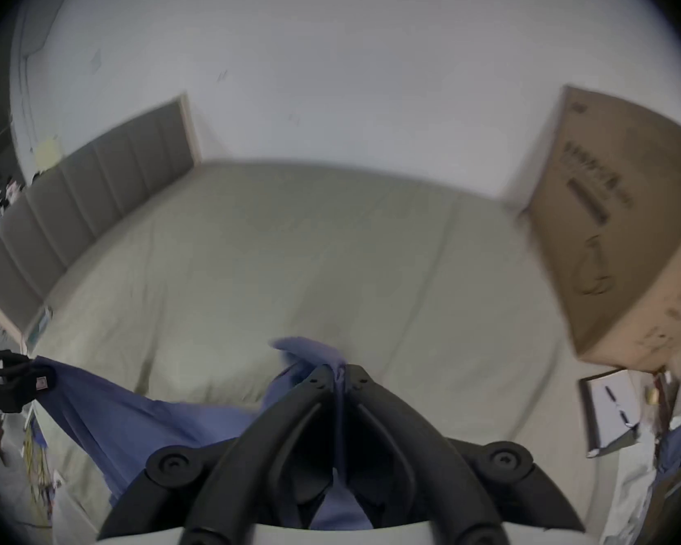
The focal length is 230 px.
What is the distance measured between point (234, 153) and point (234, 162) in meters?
0.053

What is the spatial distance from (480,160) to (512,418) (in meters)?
0.754

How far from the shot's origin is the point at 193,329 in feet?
1.145

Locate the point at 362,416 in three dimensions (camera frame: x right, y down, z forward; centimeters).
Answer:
(0.8, 5.1, 7.3)

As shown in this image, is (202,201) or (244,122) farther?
(244,122)

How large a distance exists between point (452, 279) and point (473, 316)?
0.091 m

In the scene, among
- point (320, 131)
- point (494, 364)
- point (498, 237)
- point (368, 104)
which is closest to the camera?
point (494, 364)

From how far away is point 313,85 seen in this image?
25.14 inches

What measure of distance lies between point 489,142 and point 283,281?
76.2cm

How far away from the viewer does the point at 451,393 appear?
284 millimetres

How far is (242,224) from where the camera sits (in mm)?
558

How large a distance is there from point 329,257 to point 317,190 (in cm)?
30.4

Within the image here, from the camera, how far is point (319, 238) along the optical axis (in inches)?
20.21

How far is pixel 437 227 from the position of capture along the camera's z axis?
55.1cm

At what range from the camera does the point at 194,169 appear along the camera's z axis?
0.927 metres

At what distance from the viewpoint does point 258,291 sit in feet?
1.347

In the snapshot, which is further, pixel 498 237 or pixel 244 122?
pixel 244 122

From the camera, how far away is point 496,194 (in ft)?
2.285

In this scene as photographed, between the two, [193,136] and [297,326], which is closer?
[297,326]

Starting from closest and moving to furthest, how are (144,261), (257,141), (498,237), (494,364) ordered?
1. (494,364)
2. (144,261)
3. (498,237)
4. (257,141)

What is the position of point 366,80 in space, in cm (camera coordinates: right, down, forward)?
(8.8, -62.1, 58.3)

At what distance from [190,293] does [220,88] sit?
90.4cm

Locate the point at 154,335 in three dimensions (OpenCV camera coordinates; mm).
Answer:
(-344, 117, 331)
